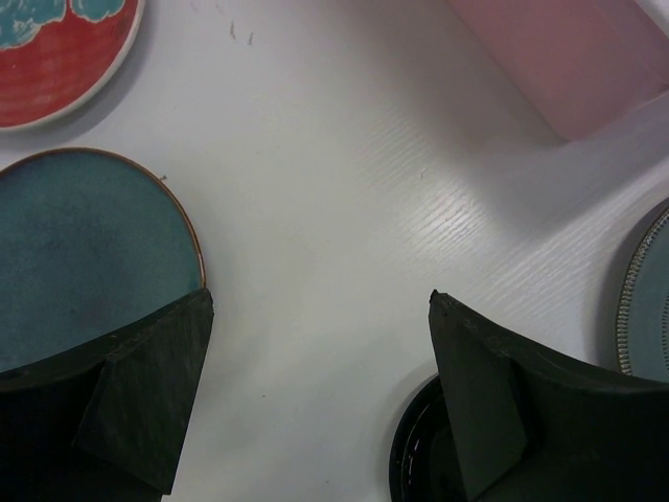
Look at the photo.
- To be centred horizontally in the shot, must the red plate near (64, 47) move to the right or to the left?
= right
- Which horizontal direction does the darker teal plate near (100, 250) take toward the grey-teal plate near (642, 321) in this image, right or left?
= right
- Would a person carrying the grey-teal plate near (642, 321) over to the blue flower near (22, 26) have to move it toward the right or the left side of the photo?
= left
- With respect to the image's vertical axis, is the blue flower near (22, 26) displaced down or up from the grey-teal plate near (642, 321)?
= up
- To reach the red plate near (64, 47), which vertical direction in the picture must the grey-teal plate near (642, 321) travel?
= up
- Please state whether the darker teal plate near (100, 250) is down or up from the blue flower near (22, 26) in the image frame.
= down
